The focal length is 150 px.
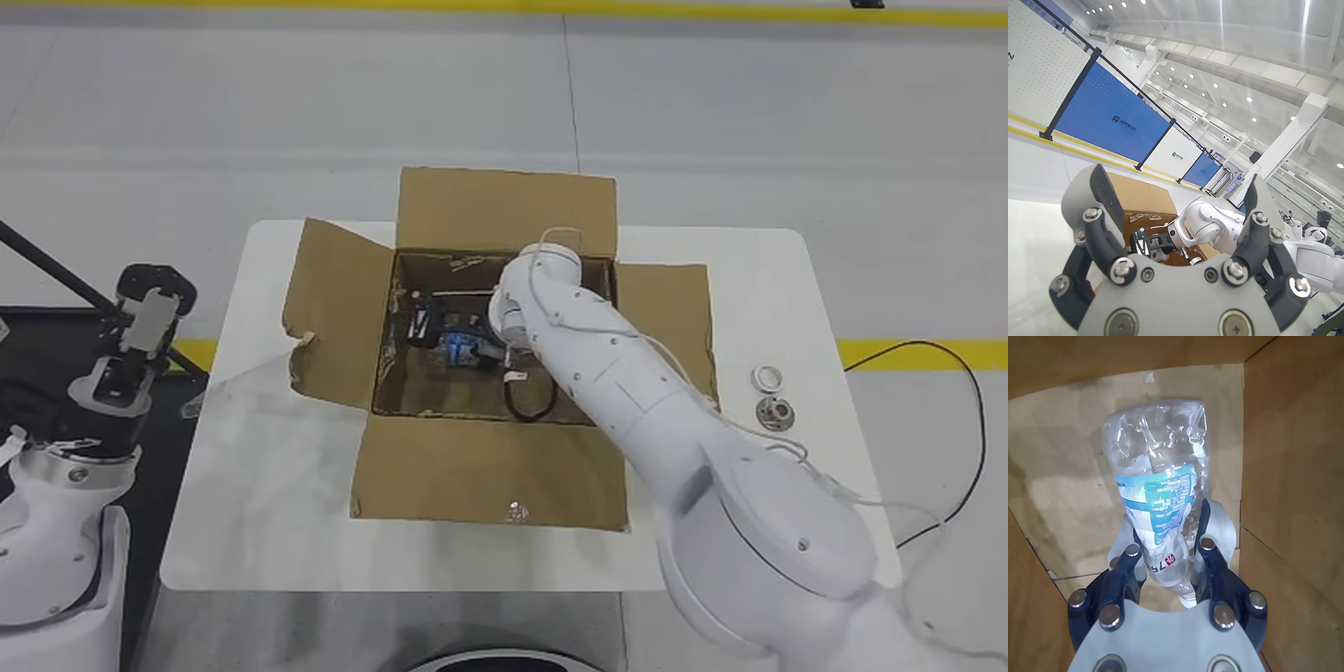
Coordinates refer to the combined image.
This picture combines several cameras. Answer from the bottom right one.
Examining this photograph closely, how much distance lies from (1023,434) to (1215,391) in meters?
0.16

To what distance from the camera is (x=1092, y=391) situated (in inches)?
4.47

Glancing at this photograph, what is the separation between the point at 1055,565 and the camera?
0.526ft

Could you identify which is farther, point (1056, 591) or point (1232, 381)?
point (1056, 591)

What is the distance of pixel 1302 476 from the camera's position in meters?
0.09

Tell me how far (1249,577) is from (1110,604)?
0.16 metres

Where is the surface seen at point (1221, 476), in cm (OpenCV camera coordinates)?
(4.5, -2.5, 15.1)

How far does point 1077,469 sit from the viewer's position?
0.430 ft

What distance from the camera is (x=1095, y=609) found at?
0.07 m

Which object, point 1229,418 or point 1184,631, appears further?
point 1229,418

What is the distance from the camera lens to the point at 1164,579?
0.10 meters

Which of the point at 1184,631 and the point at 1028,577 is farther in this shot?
the point at 1028,577

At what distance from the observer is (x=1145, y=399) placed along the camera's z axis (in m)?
0.12

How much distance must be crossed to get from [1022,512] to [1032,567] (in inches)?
2.24

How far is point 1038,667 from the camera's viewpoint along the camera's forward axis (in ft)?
0.40

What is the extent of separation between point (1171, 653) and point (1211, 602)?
0.076 feet

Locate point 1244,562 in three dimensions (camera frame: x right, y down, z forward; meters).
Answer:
(0.081, 0.071, 0.178)
